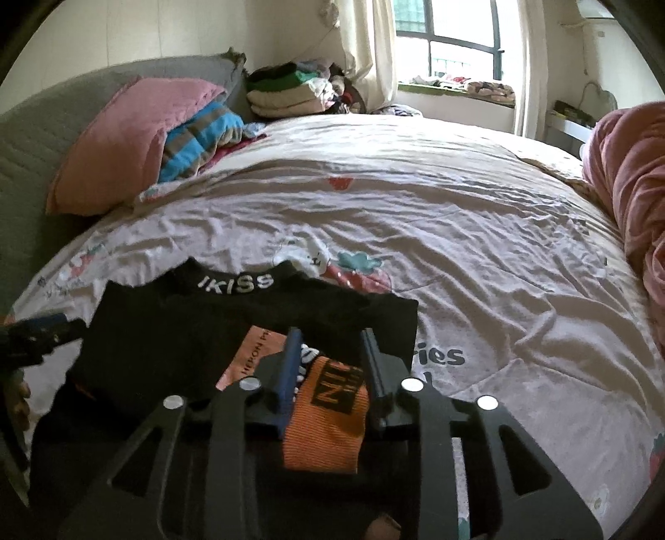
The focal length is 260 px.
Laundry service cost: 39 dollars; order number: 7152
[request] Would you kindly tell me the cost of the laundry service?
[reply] The laundry service costs 39 dollars.
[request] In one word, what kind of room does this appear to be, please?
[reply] Bedroom
[request] Work out how far the orange cuff near (328, 415) is from the camera's viewpoint. No need to be exact.
[reply] About 16 cm from the camera.
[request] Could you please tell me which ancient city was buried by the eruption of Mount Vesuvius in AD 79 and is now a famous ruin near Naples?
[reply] Pompeii
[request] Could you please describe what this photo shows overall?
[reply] A black garment with white lettering and an orange ribbed part lies on a bed with a wrinkled, pale printed sheet, with dark gripper fingers in front of it. Behind it are a pink pillow, a grey headboard and a pile of folded fabrics. A window with light curtains is in the background.
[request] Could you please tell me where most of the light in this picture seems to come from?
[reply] Most of the light seems to come from the bright window at the back.
